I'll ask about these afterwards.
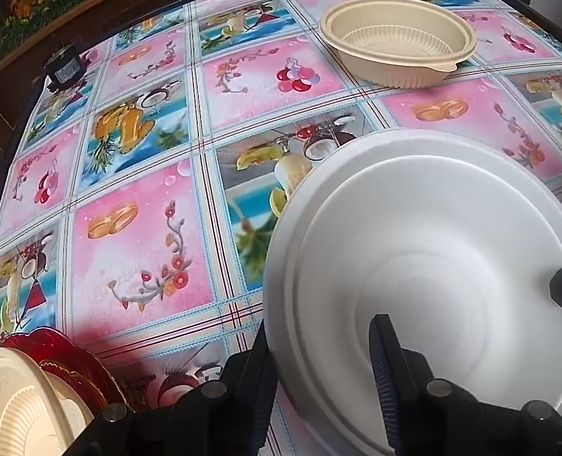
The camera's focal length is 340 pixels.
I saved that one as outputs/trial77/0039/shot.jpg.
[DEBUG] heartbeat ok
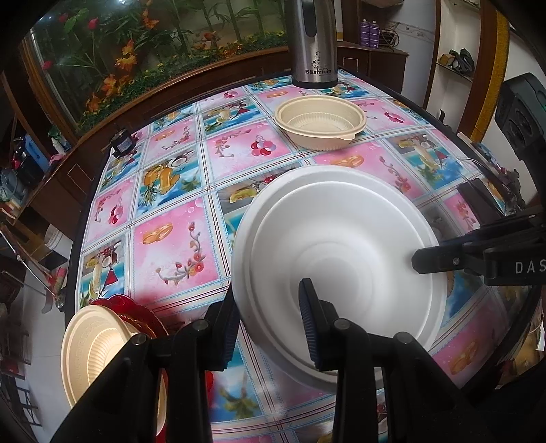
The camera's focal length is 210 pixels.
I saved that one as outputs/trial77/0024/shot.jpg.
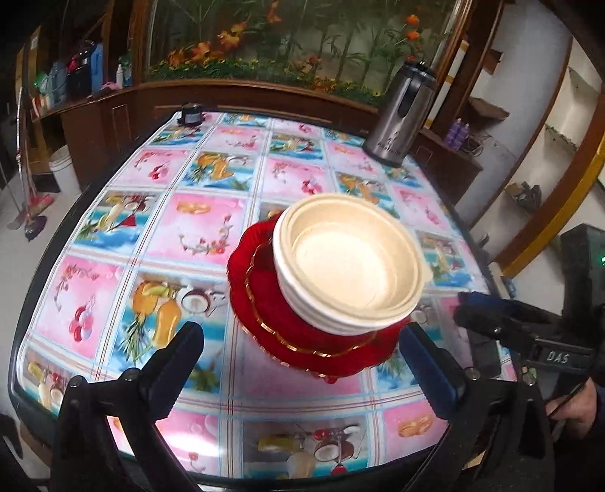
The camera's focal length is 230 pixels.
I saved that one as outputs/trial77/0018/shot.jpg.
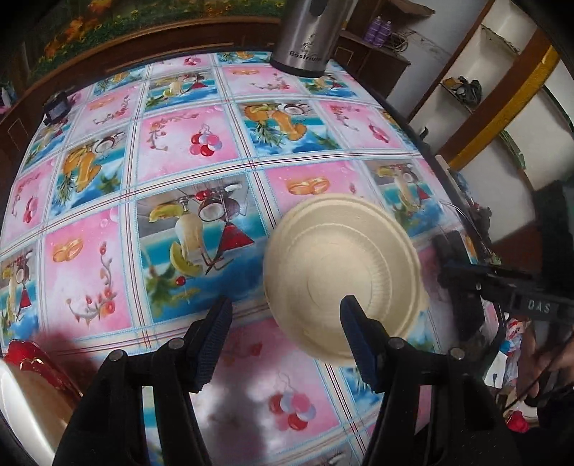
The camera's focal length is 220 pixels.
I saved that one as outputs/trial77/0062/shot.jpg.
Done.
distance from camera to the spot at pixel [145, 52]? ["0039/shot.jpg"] 16.1 inches
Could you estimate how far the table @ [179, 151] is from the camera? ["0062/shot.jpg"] 8.9 inches
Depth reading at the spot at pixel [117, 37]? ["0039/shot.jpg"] 18.3 inches
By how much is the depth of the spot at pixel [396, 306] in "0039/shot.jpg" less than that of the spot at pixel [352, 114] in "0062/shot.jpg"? 7.2 inches
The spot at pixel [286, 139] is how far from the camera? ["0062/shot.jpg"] 10.6 inches
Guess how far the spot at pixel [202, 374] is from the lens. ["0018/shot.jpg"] 7.4 inches
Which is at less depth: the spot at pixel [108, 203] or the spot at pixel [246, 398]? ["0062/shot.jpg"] The spot at pixel [246, 398]
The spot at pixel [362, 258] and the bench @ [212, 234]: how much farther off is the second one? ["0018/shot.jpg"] 1.7 inches
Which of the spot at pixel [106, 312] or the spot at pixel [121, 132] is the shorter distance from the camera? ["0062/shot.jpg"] The spot at pixel [106, 312]
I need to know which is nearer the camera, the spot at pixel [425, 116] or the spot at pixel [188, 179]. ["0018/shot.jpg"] The spot at pixel [188, 179]
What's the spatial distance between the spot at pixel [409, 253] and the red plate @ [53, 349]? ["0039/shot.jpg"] 8.7 inches
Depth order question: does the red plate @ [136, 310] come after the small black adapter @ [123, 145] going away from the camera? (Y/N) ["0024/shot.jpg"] N
